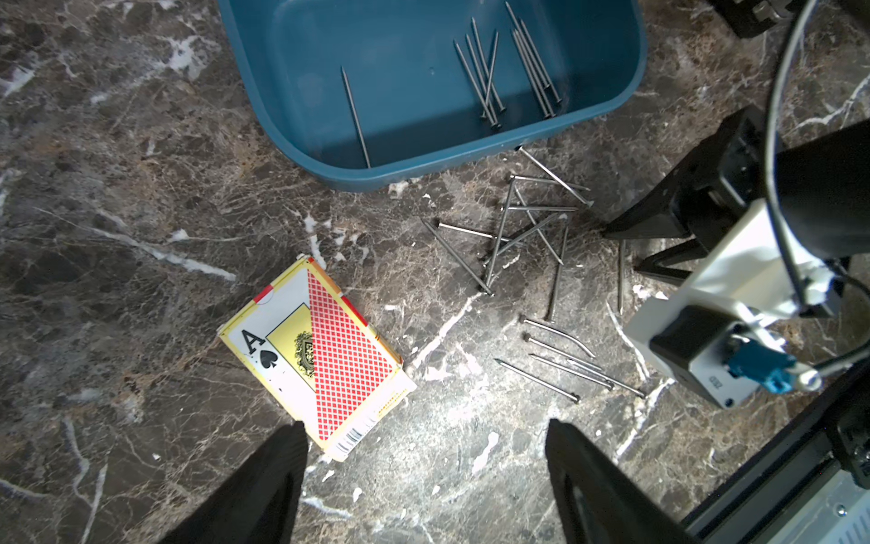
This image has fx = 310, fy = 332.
the playing card pack axial distance ahead of gripper: 8.3 cm
side offset from the fingertips to the playing card pack: 6.9 cm to the left
